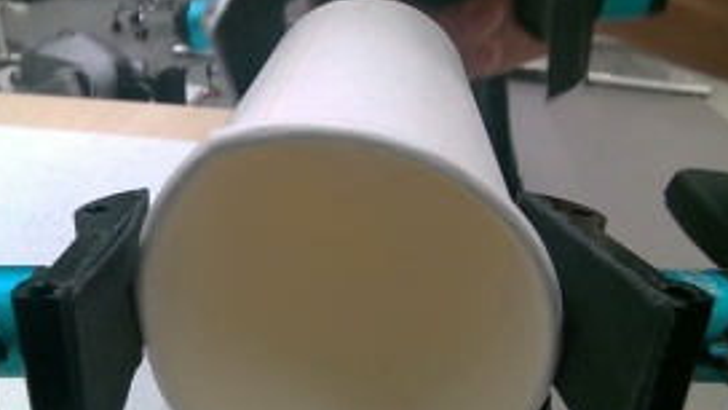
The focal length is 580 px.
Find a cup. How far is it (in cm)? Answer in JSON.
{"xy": [351, 304], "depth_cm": 8.7}
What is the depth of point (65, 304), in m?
0.070
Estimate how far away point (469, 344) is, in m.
0.086
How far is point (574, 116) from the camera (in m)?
2.447
